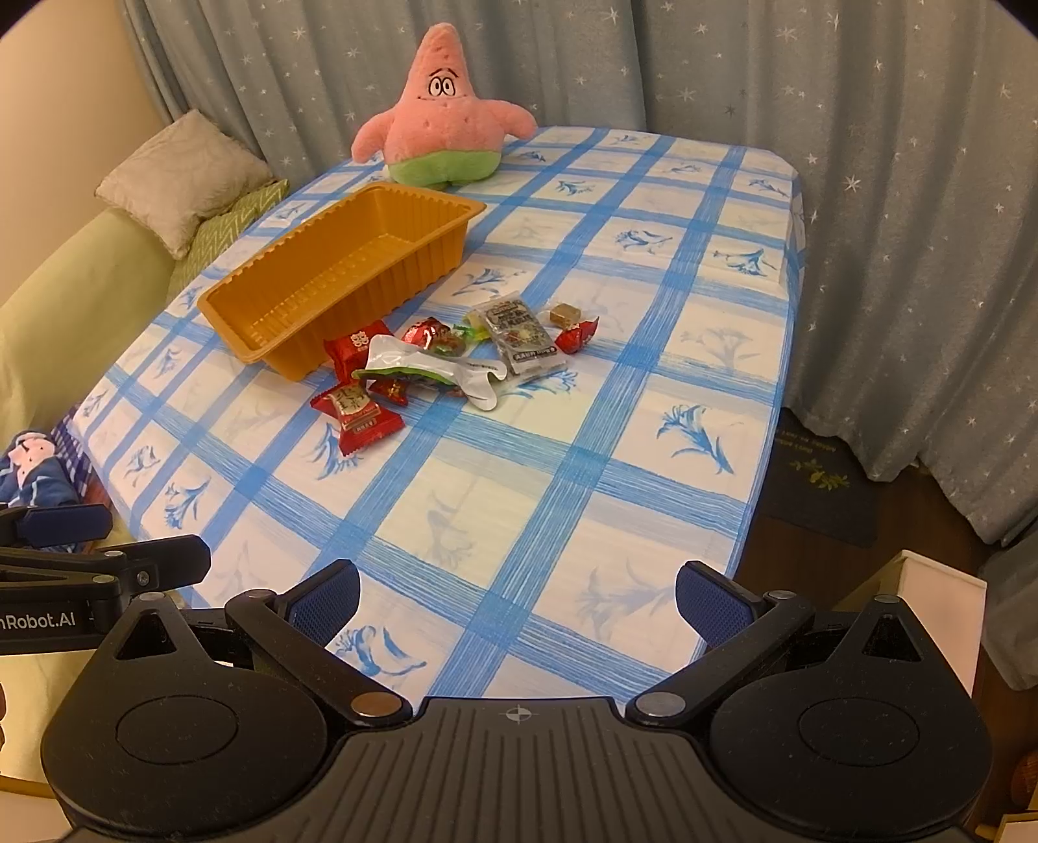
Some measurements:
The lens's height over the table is 26.4 centimeters.
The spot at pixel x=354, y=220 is 3.5 centimeters above the table.
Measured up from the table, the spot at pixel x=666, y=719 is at 19.7 centimeters.
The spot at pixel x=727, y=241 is 0.0 centimeters above the table.
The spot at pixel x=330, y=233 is 3.8 centimeters above the table.
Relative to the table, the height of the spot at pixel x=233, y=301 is 3.8 centimeters.
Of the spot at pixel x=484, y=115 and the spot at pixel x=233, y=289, the spot at pixel x=233, y=289 is lower.
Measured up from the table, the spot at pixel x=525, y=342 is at 1.8 centimeters.
